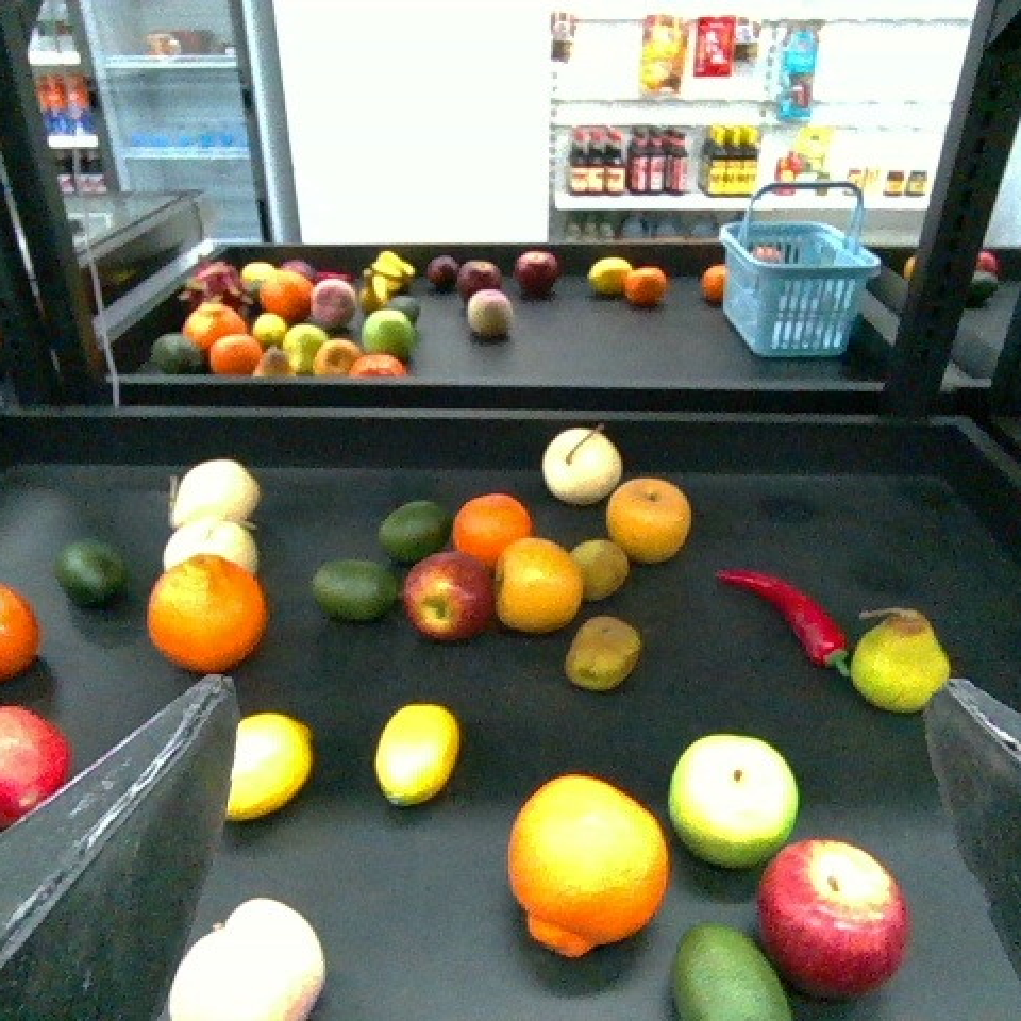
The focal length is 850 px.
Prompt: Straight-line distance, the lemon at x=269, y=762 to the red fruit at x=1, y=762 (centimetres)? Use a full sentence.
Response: Taking depth into account, the lemon at x=269, y=762 and the red fruit at x=1, y=762 are 17.5 centimetres apart.

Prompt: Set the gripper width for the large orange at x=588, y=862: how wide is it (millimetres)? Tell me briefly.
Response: The large orange at x=588, y=862 is approximately 99 millimetres in width.

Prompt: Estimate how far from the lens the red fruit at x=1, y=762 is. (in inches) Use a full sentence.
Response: From the viewpoint of this photo, the red fruit at x=1, y=762 is 22.2 inches away.

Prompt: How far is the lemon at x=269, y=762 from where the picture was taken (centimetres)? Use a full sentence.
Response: The camera is separated from the lemon at x=269, y=762 by 59.5 centimetres.

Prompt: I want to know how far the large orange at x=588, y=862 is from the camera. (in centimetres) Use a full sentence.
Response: Looking through the camera, the large orange at x=588, y=862 is about 48.5 centimetres away.

